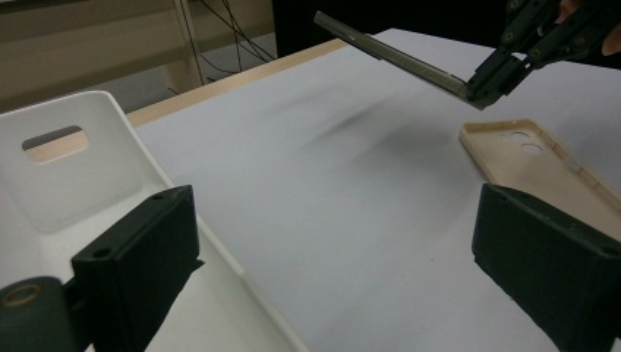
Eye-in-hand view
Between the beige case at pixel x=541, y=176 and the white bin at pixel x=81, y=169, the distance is 15.7 inches.
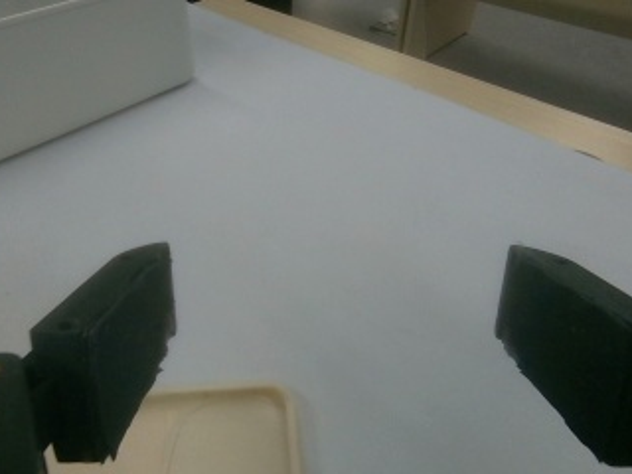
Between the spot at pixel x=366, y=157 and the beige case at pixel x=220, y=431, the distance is 8.6 inches.
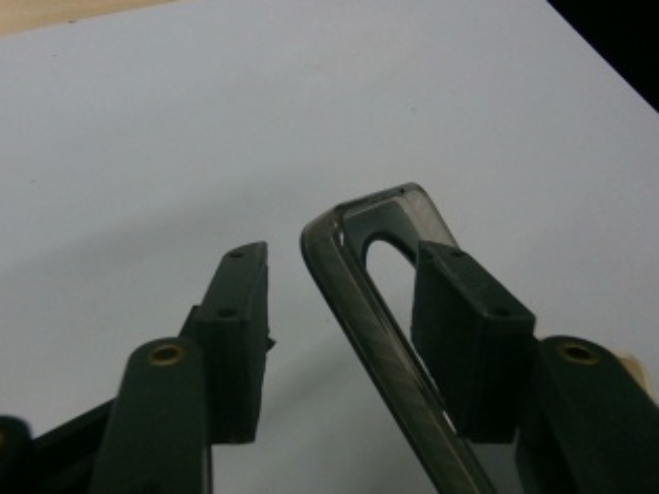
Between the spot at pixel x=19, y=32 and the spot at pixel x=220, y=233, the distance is 6.5 inches.
